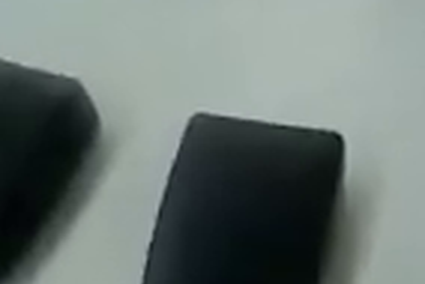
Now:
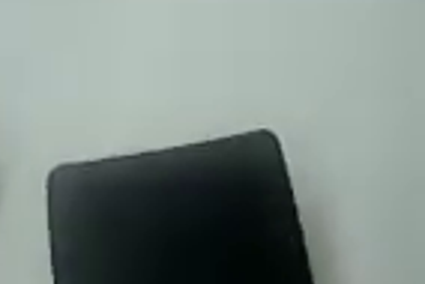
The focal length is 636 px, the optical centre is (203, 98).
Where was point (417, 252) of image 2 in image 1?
[410, 246]
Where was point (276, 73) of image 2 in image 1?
[341, 103]
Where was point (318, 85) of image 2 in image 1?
[370, 117]
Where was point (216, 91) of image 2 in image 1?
[294, 107]
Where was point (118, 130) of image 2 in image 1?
hidden
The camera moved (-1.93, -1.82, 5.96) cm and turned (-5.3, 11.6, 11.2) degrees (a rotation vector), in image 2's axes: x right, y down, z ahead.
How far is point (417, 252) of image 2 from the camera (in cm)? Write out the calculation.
In image 1: (410, 246)
Lens distortion: too large to triangulate
Estimated depth ≈ 14.4 cm
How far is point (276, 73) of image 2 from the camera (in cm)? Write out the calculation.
In image 1: (341, 103)
Lens distortion: small
Corrected for the turn = (341, 103) rotated by (5.3, -11.6, -11.2) degrees = (204, 31)
Parallax in x = 204 - 276 = -72 px
Pixels from centre = 204 - 203 = 1 px
Depth = (focal length · move right - pixels from centre · move ahead) / parallax = (636 · (-1.93) - 1 · 5.96) / (-72) = (-1227.48 - 5.96) / (-72) = -1233.44 / (-72) = 17.1 cm
